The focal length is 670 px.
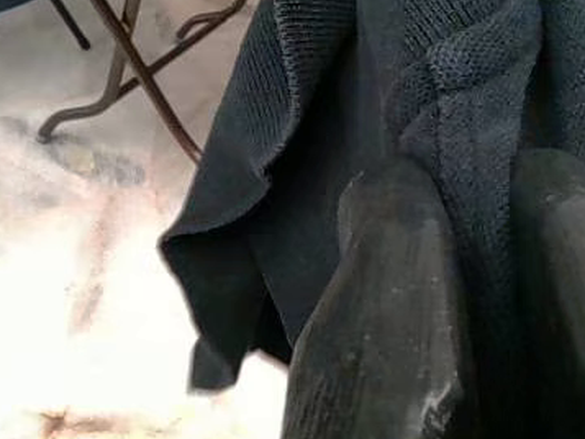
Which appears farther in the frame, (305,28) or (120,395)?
(120,395)

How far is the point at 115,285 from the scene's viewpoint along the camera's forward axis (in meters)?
1.072

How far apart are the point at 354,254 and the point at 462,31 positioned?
0.035 m

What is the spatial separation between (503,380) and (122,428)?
91.8cm

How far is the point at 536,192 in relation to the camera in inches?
2.86

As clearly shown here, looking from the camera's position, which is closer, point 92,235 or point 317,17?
point 317,17

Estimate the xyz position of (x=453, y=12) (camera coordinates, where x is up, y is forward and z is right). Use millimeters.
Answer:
(27, 83, 21)

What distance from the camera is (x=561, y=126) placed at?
0.091 m

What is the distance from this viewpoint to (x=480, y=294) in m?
0.070

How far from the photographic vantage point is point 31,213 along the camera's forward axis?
119.7cm

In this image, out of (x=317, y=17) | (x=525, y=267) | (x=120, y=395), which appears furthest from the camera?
(x=120, y=395)

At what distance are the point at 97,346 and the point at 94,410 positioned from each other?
0.100 metres

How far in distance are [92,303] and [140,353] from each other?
0.125 m

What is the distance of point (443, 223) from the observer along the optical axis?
69 mm

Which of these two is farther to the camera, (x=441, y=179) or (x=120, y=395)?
(x=120, y=395)

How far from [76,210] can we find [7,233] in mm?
113

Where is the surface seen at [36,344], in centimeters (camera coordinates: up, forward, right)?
(-18.2, 101.6, -36.7)

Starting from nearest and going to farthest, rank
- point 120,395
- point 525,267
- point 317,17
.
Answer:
point 525,267, point 317,17, point 120,395

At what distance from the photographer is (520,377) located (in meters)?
0.066

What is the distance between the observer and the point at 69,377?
38.34 inches

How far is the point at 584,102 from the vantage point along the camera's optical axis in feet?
0.300

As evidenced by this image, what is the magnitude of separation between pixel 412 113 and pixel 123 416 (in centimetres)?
91.5

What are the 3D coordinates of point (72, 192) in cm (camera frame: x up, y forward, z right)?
(4.8, 122.1, -38.2)
